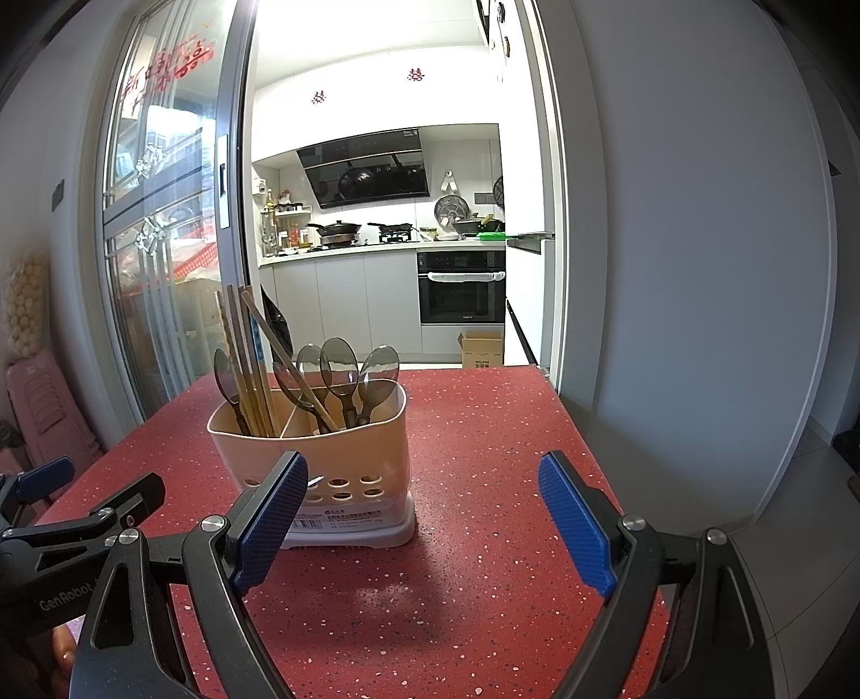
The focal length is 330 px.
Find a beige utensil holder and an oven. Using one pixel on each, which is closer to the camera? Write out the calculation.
Beige utensil holder: pixel (363, 503), depth: about 24.0 cm
Oven: pixel (461, 285), depth: about 193.7 cm
Depths: 24.0 < 193.7
Closer: beige utensil holder
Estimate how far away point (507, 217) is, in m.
1.232
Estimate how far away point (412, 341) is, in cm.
213.1
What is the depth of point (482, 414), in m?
0.469
